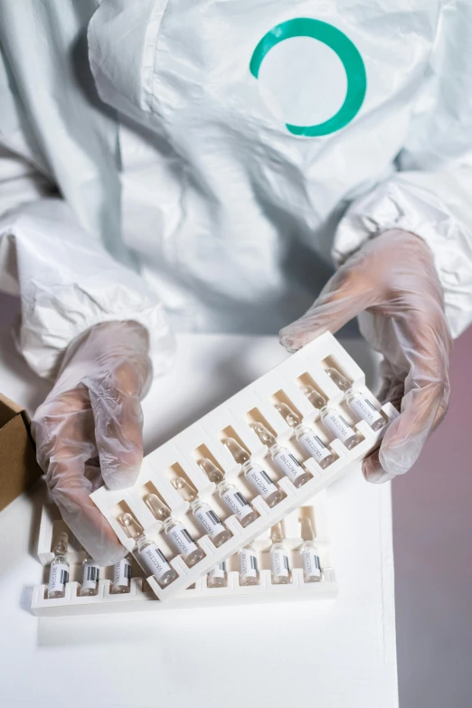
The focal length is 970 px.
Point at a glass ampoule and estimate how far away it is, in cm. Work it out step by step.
Location: (174, 531)
Endpoints: (148, 494), (197, 562)
Size in the image = √((197 − 148)² + (562 − 494)²) = 84 px
Actual size ≈ 5.1 cm
Depth = focal length × actual size ÷ size in the image = 970 × 5.1 ÷ 84 = 58.9 cm
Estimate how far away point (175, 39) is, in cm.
60.5
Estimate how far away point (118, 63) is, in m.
0.605
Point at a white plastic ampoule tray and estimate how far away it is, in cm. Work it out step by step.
Location: (243, 433)
Endpoints: (127, 547), (360, 371)
Size in the image = √((360 − 127)² + (547 − 371)²) = 292 px
Actual size ≈ 18.3 cm
Depth = focal length × actual size ÷ size in the image = 970 × 18.3 ÷ 292 = 60.8 cm
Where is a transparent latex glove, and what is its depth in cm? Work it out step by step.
Location: (394, 335)
Endpoints: (372, 239), (409, 468)
Size in the image = √((409 − 372)² + (468 − 239)²) = 232 px
Actual size ≈ 15.7 cm
Depth = focal length × actual size ÷ size in the image = 970 × 15.7 ÷ 232 = 65.6 cm
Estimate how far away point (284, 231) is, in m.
0.712
